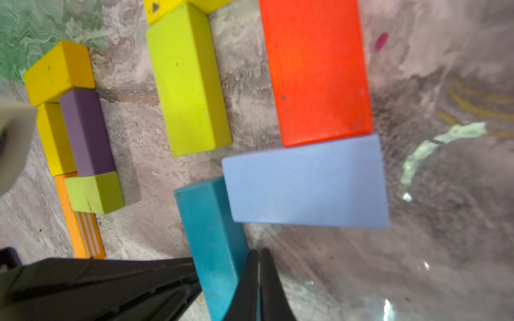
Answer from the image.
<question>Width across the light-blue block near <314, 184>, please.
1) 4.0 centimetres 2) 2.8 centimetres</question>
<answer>2</answer>
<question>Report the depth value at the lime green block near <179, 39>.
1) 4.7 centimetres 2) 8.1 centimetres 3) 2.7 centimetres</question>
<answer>2</answer>
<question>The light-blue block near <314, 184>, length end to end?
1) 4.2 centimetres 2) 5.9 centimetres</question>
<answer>2</answer>
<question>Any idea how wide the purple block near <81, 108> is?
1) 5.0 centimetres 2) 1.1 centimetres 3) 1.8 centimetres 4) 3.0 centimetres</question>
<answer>4</answer>
